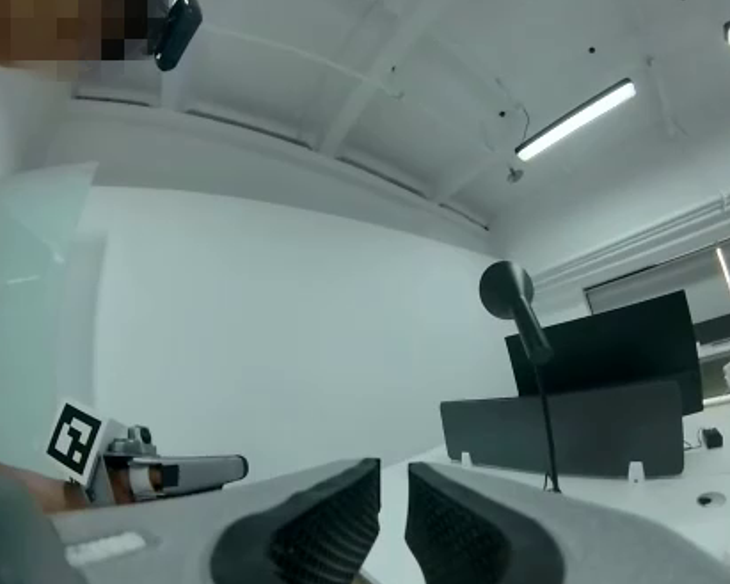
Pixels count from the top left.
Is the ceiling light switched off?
No, it's on.
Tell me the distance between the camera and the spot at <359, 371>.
183 cm
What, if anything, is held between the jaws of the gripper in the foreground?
The gripper's jaws are open a little and hold nothing.
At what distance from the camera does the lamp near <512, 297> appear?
55 cm
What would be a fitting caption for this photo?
A gripper's view of a white office with a dark desk divider, a black monitor and a lit ceiling light.
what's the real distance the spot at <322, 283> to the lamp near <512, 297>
153 cm
